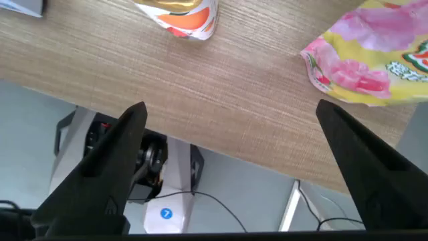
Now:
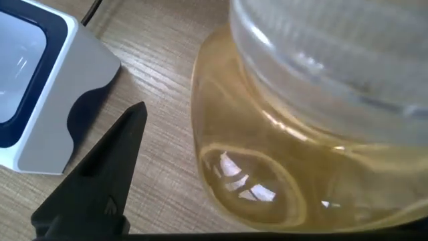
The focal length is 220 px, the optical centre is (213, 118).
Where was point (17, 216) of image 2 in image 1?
[20, 52]
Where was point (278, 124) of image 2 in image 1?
out of view
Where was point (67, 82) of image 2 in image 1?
out of view
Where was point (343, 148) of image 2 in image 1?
out of view
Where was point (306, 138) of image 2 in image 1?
out of view
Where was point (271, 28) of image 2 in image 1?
out of view
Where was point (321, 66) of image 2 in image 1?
out of view
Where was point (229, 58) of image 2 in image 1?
out of view
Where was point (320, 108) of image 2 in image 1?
out of view
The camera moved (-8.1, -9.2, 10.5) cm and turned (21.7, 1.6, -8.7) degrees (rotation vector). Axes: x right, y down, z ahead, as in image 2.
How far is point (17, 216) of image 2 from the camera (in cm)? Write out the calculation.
In image 1: (20, 52)
Lens distortion: small
Without the rotation = (20, 52) rotated by (-21.7, -1.6, 8.7) degrees = (27, 109)
Shift in y = 109 - 216 = -107 px
Pixels from centre = 109 - 118 = -9 px
Depth = (focal length * move down - pixels from centre * move ahead) / shift = (220 * (-9.2) - (-9) * 10.5) / (-107) = (-2024 - (-94.5)) / (-107) = -1929.5 / (-107) = 18.0 cm
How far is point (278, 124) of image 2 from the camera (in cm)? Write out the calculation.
In image 1: out of view, so can't triangulate
Estimated depth ~ 19.3 cm
